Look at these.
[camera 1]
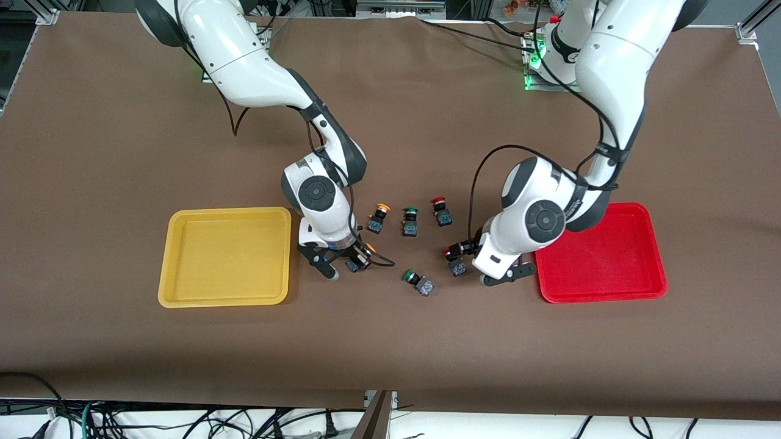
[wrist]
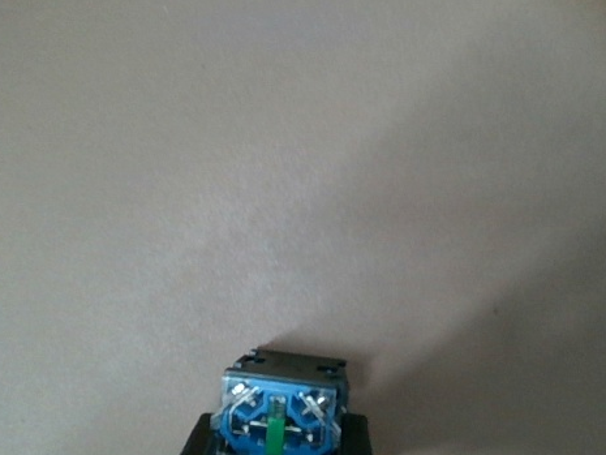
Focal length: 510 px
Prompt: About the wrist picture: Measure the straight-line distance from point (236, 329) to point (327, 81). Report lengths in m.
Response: 0.087

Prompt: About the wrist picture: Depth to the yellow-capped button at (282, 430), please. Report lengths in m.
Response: 0.133

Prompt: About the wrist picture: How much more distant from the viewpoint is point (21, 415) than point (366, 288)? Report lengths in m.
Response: 0.030

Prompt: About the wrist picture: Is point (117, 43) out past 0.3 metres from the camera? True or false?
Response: false

